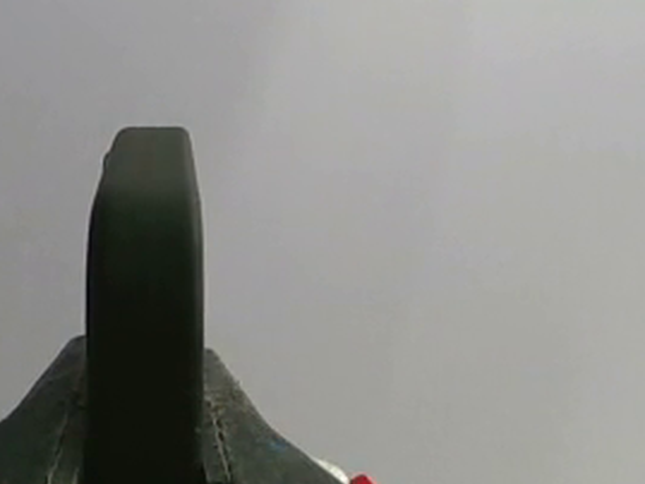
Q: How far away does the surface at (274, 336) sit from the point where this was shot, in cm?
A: Around 66.8 centimeters
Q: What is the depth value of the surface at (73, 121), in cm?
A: Around 59.4 centimeters
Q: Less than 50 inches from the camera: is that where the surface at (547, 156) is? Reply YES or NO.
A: YES
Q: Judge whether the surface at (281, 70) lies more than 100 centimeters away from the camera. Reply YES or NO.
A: NO
